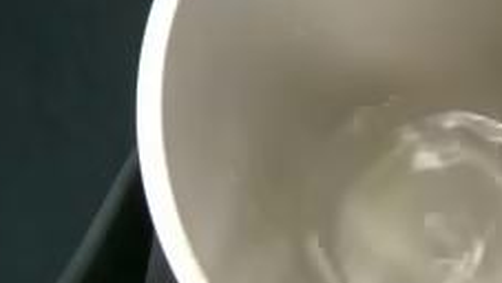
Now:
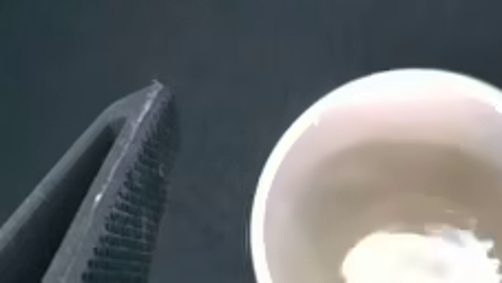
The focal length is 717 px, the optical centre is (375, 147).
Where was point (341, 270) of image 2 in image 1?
[337, 240]
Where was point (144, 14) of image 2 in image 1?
out of view
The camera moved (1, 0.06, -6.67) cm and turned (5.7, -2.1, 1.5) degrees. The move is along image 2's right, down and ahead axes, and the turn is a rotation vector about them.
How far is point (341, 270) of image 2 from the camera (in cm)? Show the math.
Match in image 1: (337, 240)
Lens distortion: small
With the camera's turn undone = (337, 240) rotated by (-5.7, 2.1, -1.5) degrees = (366, 314)
Shift in y = 314 - 270 = 44 px
Pixels from centre = 314 - 147 = 167 px
Depth = (focal length * move down - pixels from centre * move ahead) / shift = (717 * 0.06 - 167 * (-6.67)) / 44 = (43.02 - (-1113.89)) / 44 = 1156.91 / 44 = 26.3 cm
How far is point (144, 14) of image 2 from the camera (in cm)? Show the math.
Match in image 1: out of view, so can't triangulate
Depth by eye ≈ 32.3 cm
